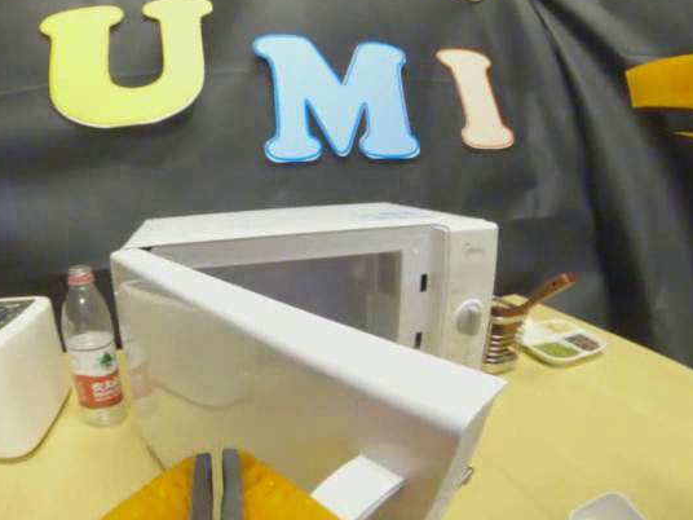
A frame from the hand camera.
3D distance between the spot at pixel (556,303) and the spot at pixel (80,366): 0.957 m.
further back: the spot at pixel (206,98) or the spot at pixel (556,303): The spot at pixel (556,303).
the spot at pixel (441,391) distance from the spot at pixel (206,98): 0.751 m.
